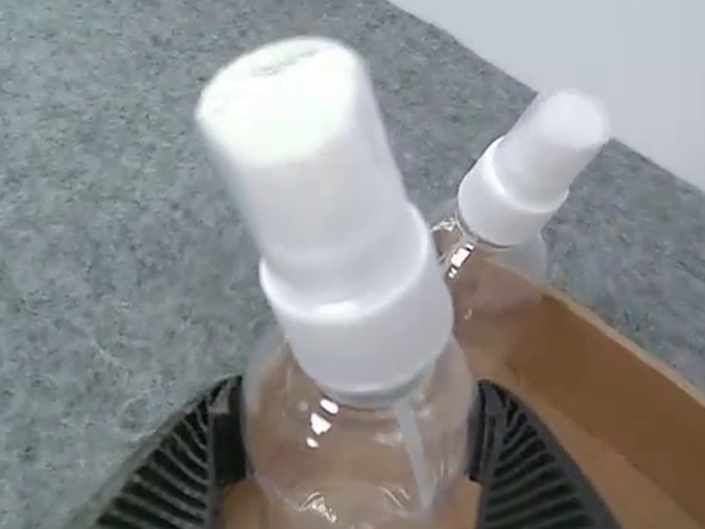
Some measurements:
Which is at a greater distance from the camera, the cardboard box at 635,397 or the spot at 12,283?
The spot at 12,283.

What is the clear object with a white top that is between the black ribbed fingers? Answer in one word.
Bottle

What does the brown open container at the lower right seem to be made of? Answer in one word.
Cardboard

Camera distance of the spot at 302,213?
0.067 m.

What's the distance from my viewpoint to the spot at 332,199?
0.066 m.

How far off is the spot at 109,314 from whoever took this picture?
0.267 m.

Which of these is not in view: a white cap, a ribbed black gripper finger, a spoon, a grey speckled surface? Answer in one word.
Spoon

